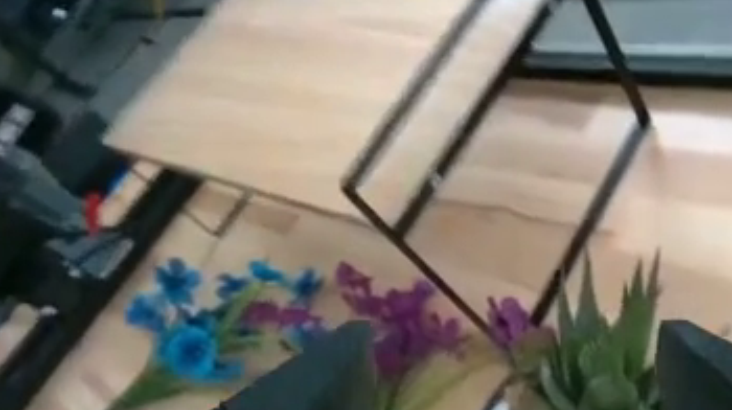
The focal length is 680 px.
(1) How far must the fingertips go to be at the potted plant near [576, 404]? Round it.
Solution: Approximately 20 cm
